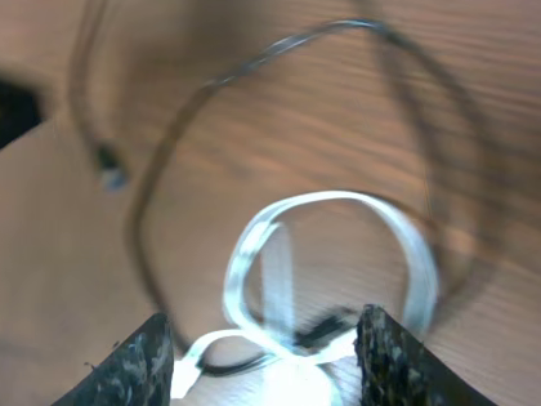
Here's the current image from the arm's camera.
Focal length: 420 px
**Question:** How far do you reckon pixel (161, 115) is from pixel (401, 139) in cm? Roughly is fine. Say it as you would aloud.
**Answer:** eighteen centimetres

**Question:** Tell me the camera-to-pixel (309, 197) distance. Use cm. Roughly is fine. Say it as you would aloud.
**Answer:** twenty-six centimetres

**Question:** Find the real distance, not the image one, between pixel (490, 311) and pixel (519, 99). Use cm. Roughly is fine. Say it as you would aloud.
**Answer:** eleven centimetres

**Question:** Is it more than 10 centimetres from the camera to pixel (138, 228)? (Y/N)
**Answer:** Y

